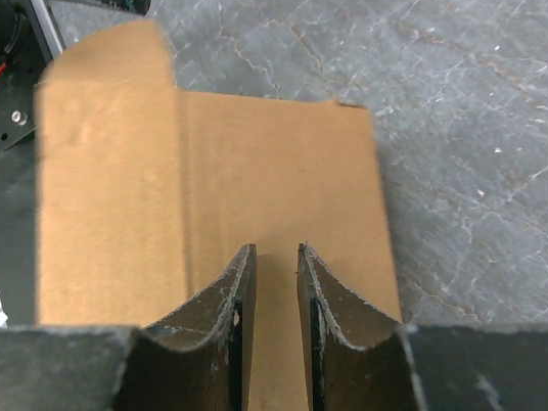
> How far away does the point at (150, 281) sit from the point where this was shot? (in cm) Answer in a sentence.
Relative to the camera, the point at (150, 281) sits at a depth of 14.5 centimetres.
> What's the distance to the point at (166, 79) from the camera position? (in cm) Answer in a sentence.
The distance from the camera to the point at (166, 79) is 16.1 centimetres.
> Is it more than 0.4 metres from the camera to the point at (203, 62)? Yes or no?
No.
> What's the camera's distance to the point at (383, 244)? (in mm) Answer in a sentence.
The distance from the camera to the point at (383, 244) is 181 millimetres.
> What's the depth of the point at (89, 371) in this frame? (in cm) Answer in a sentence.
The camera is separated from the point at (89, 371) by 3.2 centimetres.
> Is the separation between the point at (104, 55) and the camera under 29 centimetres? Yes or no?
Yes.
